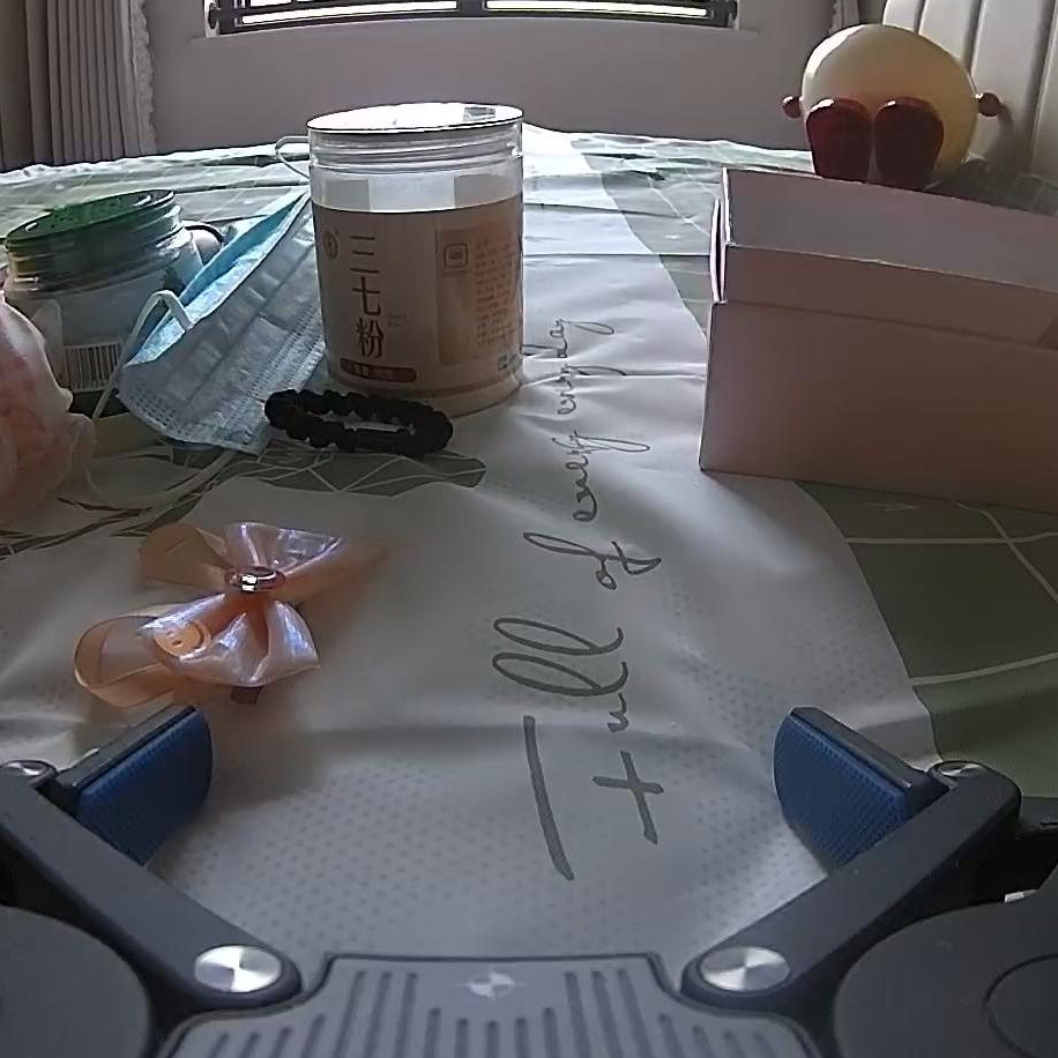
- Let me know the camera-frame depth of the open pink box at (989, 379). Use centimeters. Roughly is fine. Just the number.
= 21
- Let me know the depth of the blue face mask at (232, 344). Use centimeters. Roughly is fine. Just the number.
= 25
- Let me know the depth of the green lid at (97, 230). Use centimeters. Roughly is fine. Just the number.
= 25
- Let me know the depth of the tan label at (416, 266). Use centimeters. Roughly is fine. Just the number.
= 26
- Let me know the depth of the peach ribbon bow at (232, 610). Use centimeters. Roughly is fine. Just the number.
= 17
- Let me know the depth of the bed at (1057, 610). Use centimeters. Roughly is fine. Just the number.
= 17
